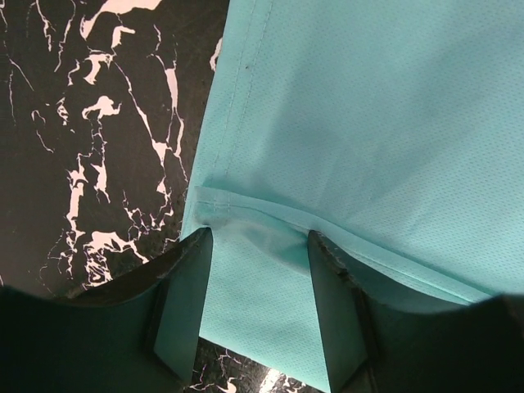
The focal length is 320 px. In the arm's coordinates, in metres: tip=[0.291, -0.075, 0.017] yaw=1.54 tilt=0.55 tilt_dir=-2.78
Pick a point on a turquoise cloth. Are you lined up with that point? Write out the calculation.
Turquoise cloth: at (364, 119)
Going straight down, the gripper lands at: (261, 235)
Error right in the picture ≈ 0.041 m
Error up in the picture ≈ 0.056 m
Picture right, in the arm's axes = (cos(yaw), sin(yaw)) = (cos(1.54), sin(1.54)) = (0.031, 1.000)
Picture up, in the arm's axes = (-sin(yaw), cos(yaw)) = (-1.000, 0.031)
Move = error right * picture right + error up * picture up = 0.041 * (0.031, 1.000) + 0.056 * (-1.000, 0.031) = (-0.055, 0.043) m
Goal = tip + move = (0.291, -0.075) + (-0.055, 0.043) = (0.236, -0.032) m
Distance to move = sqrt((-0.055)^2 + 0.043^2) = 0.070 m
Lined up (within 0.02 m)? 0.070 >= 0.02, so no
